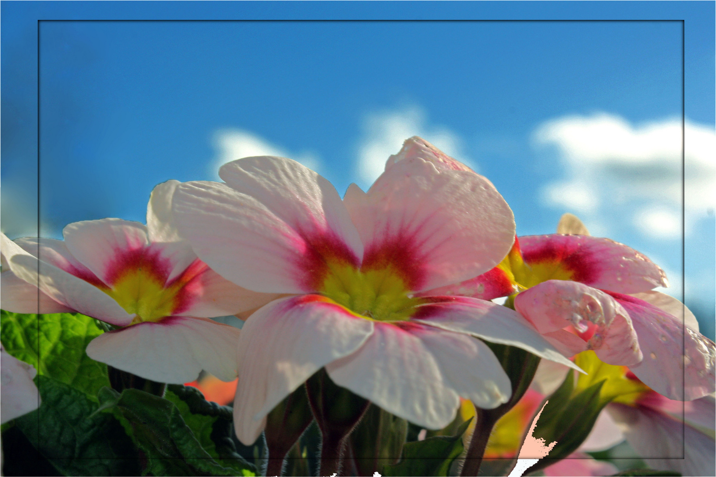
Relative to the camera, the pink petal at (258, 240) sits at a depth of 6.9 cm.
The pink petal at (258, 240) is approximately 1.1 cm in width.
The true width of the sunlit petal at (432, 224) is 1.5 cm.
